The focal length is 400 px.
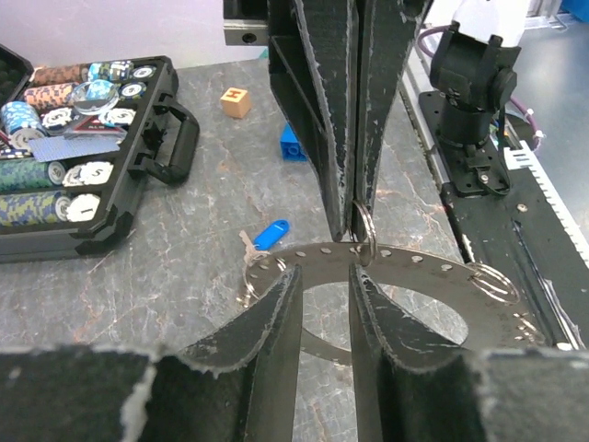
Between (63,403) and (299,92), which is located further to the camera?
(299,92)

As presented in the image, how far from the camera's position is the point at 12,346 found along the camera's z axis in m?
0.421

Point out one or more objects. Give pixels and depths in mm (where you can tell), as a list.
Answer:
- keyring (411, 267)
- blue key (271, 232): 459 mm

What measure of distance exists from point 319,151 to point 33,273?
0.452 metres

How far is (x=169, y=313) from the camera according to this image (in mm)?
419

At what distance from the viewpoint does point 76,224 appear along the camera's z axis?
0.433 metres

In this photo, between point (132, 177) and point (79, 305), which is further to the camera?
point (132, 177)

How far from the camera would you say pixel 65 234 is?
0.429 m

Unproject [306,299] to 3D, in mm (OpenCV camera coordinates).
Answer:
(13, 80, 407)

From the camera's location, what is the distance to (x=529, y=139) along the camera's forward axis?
1.636 feet

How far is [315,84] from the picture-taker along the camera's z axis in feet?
0.393

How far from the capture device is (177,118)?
57.4 centimetres

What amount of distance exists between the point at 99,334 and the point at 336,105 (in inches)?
15.32

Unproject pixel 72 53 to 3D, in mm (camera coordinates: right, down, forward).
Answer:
(-382, -289, 719)

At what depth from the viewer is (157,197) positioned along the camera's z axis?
521 mm

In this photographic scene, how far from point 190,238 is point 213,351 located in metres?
0.413

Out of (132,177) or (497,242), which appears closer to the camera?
(497,242)

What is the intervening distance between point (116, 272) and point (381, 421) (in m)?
0.445
